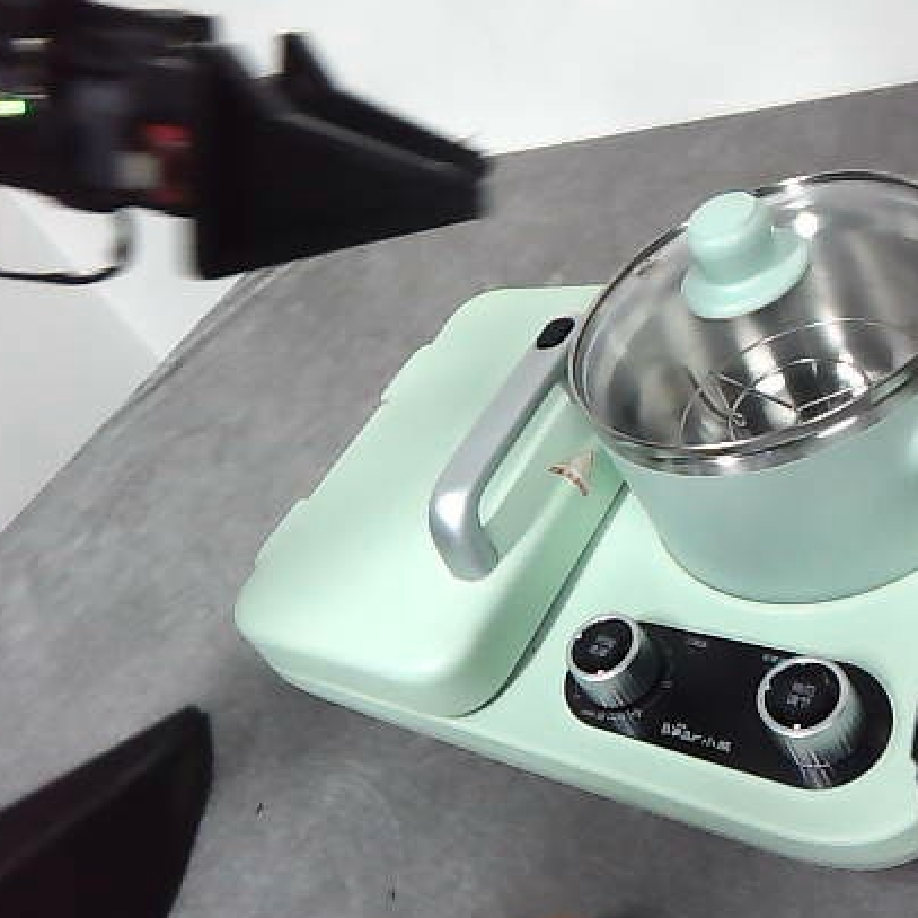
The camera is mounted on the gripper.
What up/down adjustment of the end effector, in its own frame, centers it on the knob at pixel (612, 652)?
The gripper's vertical error to the knob at pixel (612, 652), expressed in its own frame, is 12.9 cm down.
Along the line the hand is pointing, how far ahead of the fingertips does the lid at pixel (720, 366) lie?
Measured along the approach axis, the fingertips are short of the lid at pixel (720, 366) by 29.1 cm.
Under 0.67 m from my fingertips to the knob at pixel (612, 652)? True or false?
true
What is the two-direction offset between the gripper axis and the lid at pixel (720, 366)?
In the gripper's frame, pointing the fingers straight at the lid at pixel (720, 366) calls for a shift of 6.3 cm to the right and 2.7 cm down.
